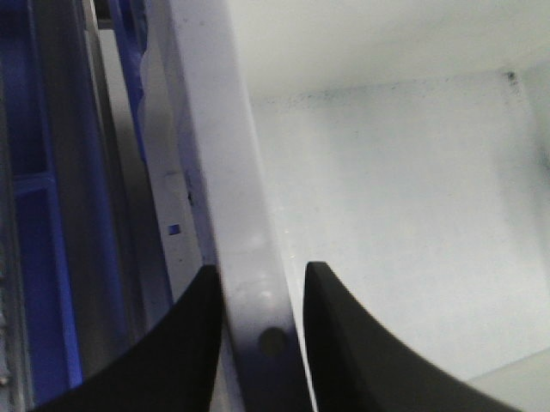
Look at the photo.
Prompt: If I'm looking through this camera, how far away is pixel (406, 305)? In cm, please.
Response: 34.8 cm

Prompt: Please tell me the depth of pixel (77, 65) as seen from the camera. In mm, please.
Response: 327 mm

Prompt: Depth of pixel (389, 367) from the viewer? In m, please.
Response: 0.070 m

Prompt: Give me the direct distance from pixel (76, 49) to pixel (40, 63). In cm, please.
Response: 2.8 cm

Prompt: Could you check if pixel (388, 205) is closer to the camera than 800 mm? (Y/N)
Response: Y

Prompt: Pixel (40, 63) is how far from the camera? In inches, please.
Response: 12.7 in

